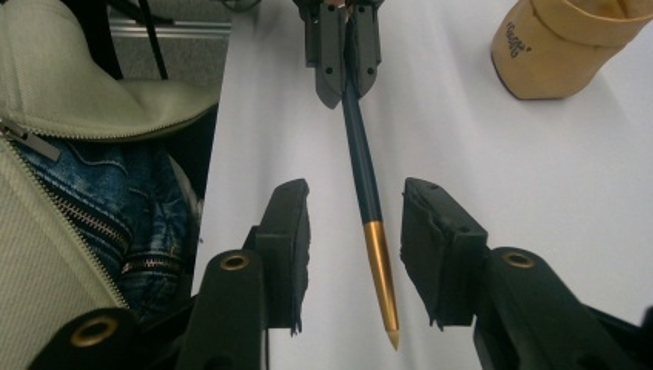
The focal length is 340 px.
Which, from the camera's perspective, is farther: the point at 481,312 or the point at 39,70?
the point at 39,70

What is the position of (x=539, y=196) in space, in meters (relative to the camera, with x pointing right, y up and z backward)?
(0.151, -0.008, -0.235)

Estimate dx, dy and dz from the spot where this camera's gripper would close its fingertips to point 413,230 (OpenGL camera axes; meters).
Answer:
(0.015, -0.006, 0.020)

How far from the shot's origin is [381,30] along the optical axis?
0.30 m

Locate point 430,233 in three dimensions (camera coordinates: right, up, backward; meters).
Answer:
(0.025, -0.012, -0.081)

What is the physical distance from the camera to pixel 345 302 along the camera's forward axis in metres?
0.20

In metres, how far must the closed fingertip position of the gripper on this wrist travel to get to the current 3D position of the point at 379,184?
0.12

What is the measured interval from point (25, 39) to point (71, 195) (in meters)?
0.12

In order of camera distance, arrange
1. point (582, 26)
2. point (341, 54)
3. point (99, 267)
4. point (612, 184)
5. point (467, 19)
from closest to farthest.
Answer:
point (341, 54), point (99, 267), point (582, 26), point (612, 184), point (467, 19)

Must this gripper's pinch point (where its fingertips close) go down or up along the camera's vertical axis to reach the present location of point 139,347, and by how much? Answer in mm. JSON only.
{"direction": "down", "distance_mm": 21}

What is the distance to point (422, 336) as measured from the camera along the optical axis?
18.9cm

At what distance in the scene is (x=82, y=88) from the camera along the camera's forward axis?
23.7 cm

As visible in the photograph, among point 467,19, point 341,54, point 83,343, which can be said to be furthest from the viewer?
point 467,19

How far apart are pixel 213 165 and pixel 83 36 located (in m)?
0.17

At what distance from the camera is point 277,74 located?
10.74 inches

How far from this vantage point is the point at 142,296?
0.740ft

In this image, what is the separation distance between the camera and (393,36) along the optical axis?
0.30 metres

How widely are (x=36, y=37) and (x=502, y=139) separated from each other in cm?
34.2

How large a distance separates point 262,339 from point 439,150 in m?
0.22

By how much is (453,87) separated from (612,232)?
0.15 metres

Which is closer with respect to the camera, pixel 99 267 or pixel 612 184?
pixel 99 267

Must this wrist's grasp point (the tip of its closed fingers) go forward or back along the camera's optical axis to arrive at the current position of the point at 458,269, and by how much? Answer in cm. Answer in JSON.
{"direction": "back", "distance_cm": 3.8}

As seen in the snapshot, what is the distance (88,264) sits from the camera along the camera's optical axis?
0.19 metres

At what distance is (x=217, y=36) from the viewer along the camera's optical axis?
1335 mm

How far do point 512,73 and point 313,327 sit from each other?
244mm

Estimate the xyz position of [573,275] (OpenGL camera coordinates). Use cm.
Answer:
(15.7, -5.7, -21.0)

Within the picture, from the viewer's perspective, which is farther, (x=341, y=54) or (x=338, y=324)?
(x=338, y=324)
